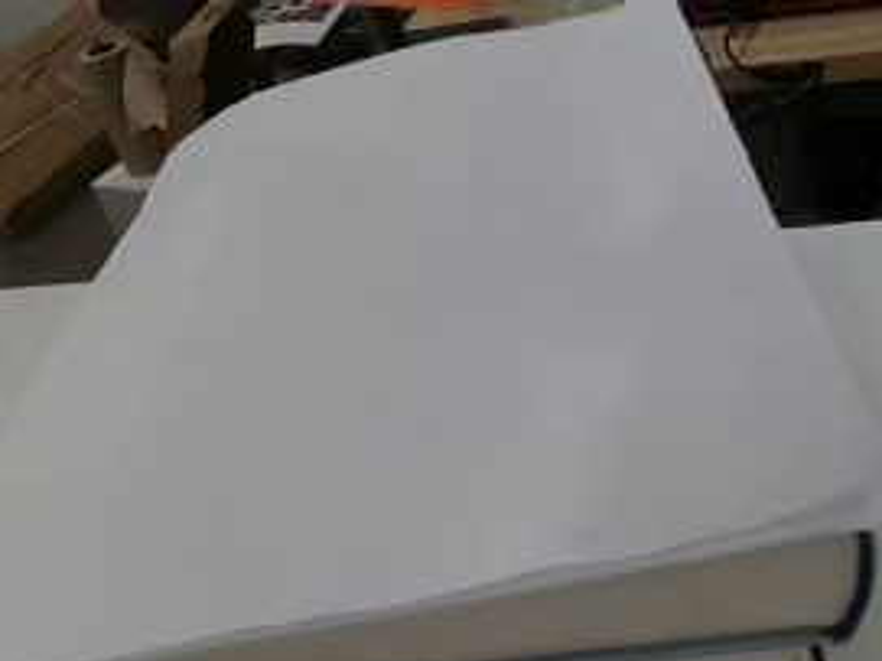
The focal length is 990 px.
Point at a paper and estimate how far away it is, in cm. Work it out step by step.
Location: (473, 330)
Opposite edges: (29, 397), (788, 258)
Span in pixels = sqrt((788 - 29)^2 + (397 - 258)^2) = 772 px
Physical span: about 21.5 cm
Distance = focal length * physical span / span in pixels = 990 * 21.5 / 772 = 27.6 cm
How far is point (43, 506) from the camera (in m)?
0.251
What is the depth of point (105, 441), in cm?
26.4
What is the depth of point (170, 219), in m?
0.349
